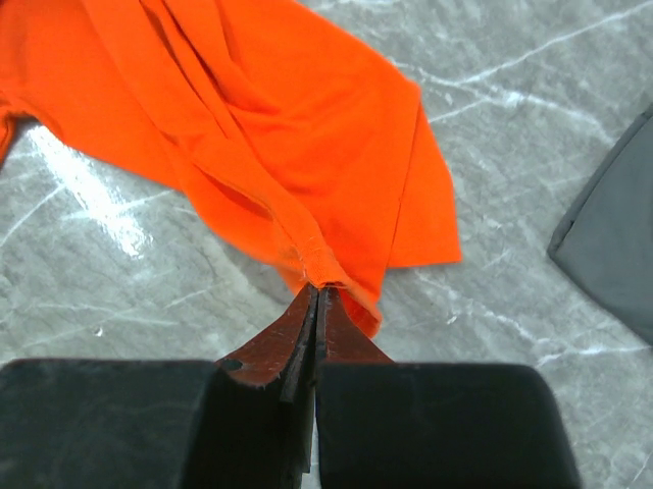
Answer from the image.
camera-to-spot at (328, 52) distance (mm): 290
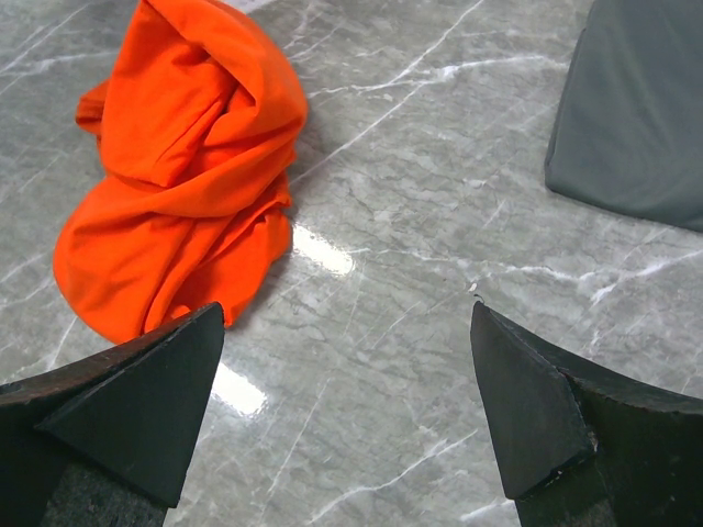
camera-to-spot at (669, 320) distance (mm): 301
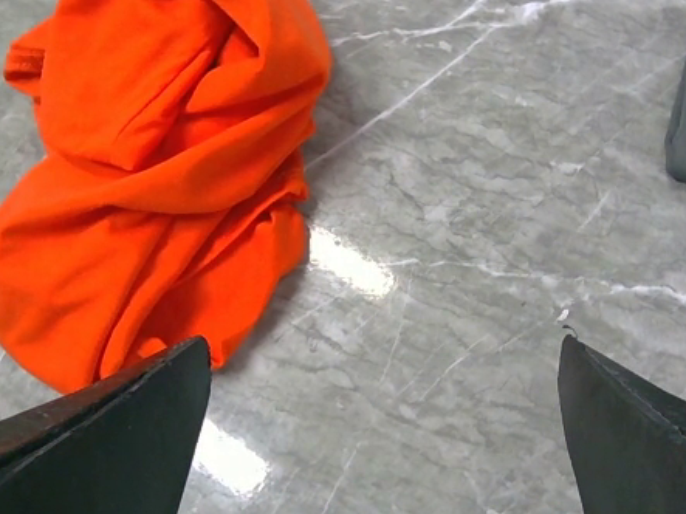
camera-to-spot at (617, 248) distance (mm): 313
